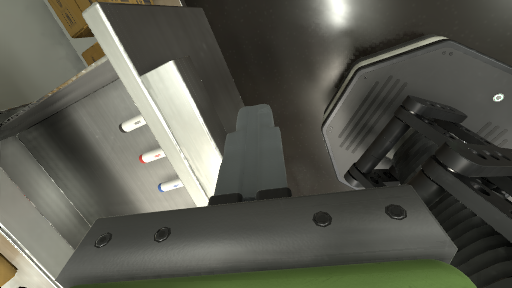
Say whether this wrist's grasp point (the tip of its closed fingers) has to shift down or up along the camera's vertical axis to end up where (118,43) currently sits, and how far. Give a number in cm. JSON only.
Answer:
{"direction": "up", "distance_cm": 6.0}

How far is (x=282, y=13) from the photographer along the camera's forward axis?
0.887 meters

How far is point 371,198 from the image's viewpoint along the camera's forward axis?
62 mm

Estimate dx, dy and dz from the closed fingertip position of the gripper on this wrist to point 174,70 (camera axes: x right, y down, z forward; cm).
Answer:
(-5.9, -4.0, 1.5)

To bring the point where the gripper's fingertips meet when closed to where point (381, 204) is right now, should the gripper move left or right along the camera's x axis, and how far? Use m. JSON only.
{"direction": "right", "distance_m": 0.031}

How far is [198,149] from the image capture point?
195 mm

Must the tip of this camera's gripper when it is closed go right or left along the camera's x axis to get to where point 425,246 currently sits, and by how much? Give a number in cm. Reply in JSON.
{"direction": "right", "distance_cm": 3.5}

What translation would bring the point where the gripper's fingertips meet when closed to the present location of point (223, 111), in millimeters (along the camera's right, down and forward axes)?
(-39, -25, 120)

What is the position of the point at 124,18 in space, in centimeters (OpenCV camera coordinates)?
(-10.0, -9.6, 17.9)

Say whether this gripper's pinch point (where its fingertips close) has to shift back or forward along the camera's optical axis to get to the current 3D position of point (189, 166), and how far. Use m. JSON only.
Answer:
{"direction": "forward", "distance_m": 0.053}

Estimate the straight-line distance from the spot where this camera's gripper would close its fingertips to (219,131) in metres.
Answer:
0.055

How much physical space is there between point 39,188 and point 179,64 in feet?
1.951

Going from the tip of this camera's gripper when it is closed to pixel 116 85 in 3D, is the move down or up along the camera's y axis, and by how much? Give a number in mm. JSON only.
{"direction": "up", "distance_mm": 78}

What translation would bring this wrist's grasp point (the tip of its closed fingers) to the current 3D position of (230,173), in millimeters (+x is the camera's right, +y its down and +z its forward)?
(-12, 25, -58)

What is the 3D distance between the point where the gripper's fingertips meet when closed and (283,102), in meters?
0.919

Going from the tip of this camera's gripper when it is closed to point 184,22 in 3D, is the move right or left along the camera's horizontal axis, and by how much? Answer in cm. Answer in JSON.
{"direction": "left", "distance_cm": 7.5}

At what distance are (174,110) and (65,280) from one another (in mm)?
140

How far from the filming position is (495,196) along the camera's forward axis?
0.999 ft

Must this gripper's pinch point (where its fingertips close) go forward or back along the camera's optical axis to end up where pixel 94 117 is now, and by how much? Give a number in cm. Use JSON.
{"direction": "forward", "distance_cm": 26.0}

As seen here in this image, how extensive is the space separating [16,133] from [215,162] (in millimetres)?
565
